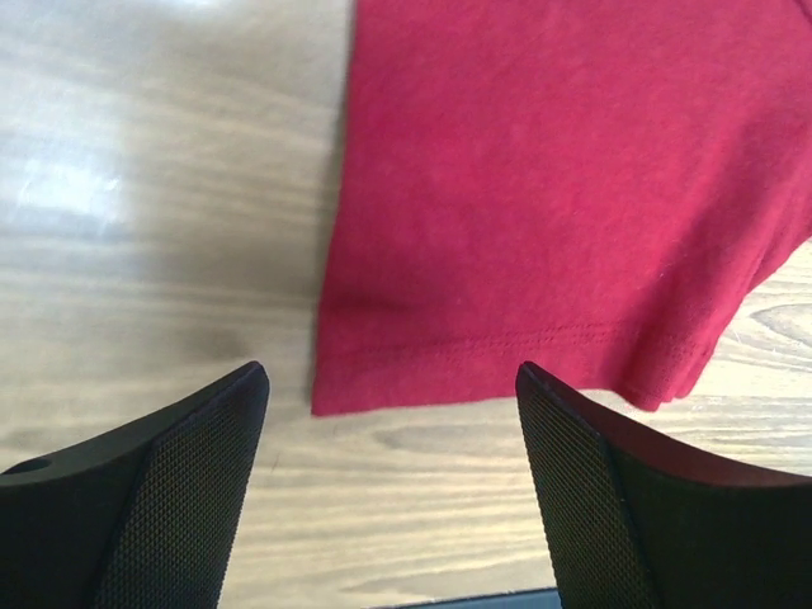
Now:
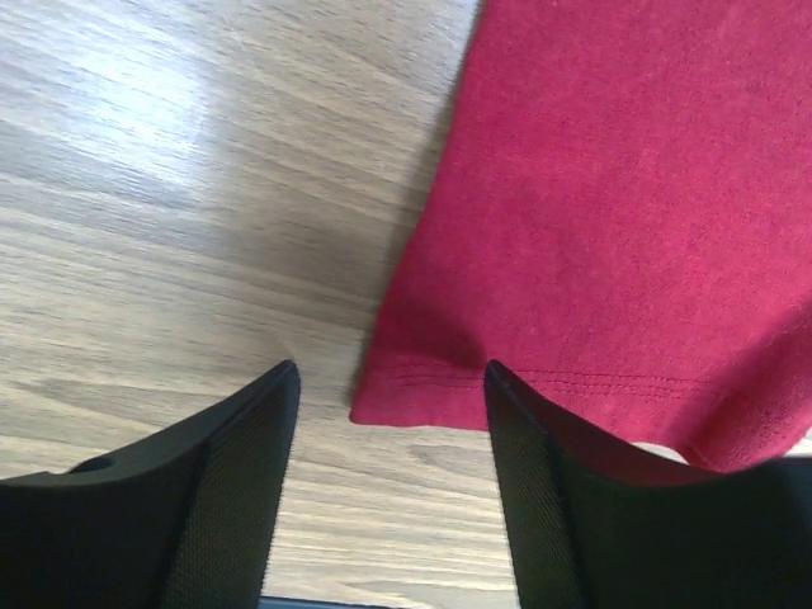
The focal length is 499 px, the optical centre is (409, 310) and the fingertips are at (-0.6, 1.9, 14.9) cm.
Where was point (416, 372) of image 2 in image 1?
[364, 358]
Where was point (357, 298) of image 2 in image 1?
[296, 297]
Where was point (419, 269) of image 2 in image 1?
[346, 262]
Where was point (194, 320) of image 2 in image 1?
[150, 344]
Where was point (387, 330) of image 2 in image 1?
[330, 322]
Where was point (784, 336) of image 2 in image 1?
[673, 268]
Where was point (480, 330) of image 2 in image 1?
[412, 308]
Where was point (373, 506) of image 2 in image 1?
[353, 502]
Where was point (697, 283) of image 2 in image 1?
[588, 234]
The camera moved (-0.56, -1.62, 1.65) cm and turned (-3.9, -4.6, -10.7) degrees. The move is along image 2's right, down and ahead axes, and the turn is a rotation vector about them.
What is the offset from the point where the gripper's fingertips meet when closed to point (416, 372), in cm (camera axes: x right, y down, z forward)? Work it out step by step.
Match in image 1: (364, 358)
Lens distortion: small
With the camera's turn undone = (364, 358) rotated by (3.9, 4.6, 10.7) degrees = (399, 319)
Disparity in y = 319 - 372 = -53 px
Pixels from centre = 319 - 310 = 9 px
Depth = (focal length * move down - pixels from centre * move ahead) / disparity = (499 * (-1.62) - 9 * 1.65) / (-53) = (-808.38 - 14.85) / (-53) = -823.23 / (-53) = 15.5 cm
Right of the camera = (x - centre x) * depth / focal length = (416 - 409) * 15.5 / 499 = 0.2 cm
Down from the camera = (y - centre y) * depth / focal length = (372 - 310) * 15.5 / 499 = 1.9 cm
Offset = (right, down, depth) - fingertips = (0.2, 1.9, 15.5) - (-0.6, 1.9, 14.9) = (0.8, 0.0, 0.6) cm
Would closing now pinch that exact spot? yes
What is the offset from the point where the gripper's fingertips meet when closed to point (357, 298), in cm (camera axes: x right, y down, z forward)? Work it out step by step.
Match in image 1: (296, 297)
Lens distortion: small
With the camera's turn undone = (296, 297) rotated by (3.9, 4.6, 10.7) degrees = (344, 247)
Disparity in y = 247 - 298 = -51 px
Pixels from centre = 247 - 310 = -63 px
Depth = (focal length * move down - pixels from centre * move ahead) / disparity = (499 * (-1.62) - (-63) * 1.65) / (-51) = (-808.38 - (-103.95)) / (-51) = -704.43 / (-51) = 13.8 cm
Right of the camera = (x - centre x) * depth / focal length = (357 - 409) * 13.8 / 499 = -1.4 cm
Down from the camera = (y - centre y) * depth / focal length = (298 - 310) * 13.8 / 499 = -0.3 cm
Offset = (right, down, depth) - fingertips = (-1.4, -0.3, 13.8) - (-0.6, 1.9, 14.9) = (-0.8, -2.2, -1.1) cm
Would closing now pinch that exact spot? no
